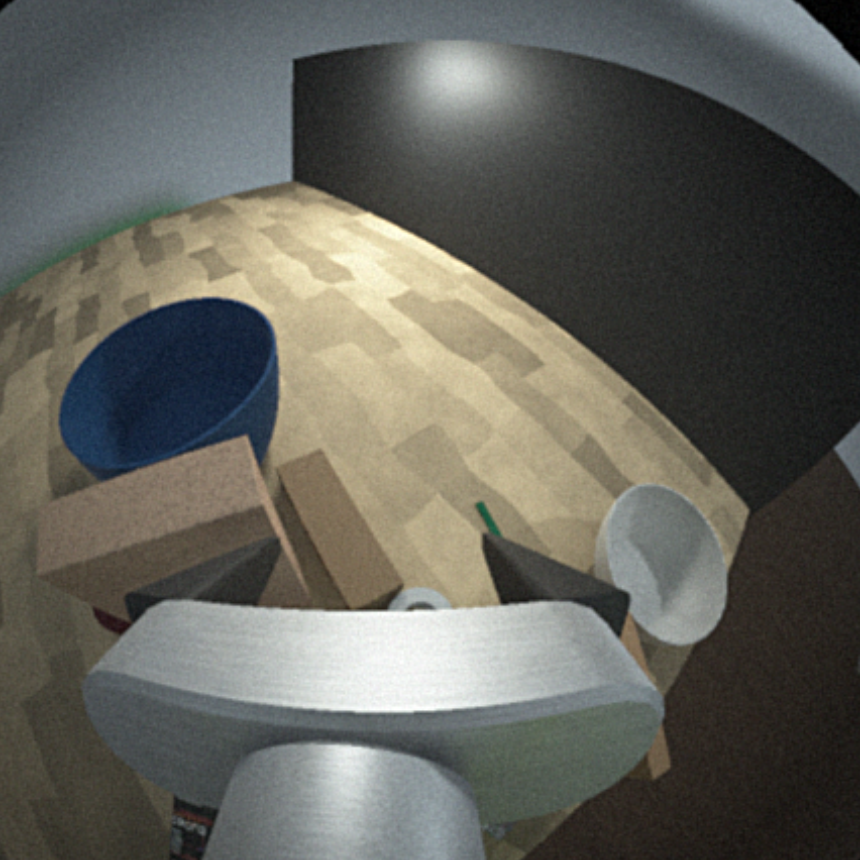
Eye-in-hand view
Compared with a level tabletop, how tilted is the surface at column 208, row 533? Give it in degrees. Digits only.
89
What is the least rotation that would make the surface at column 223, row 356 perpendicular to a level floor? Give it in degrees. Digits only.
15
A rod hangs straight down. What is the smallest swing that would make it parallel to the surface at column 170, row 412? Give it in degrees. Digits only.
90
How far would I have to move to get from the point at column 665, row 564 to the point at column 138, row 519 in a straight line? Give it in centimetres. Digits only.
48.2
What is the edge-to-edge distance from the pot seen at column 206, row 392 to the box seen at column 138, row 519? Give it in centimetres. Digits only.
6.6
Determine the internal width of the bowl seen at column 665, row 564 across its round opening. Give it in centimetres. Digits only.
16.6
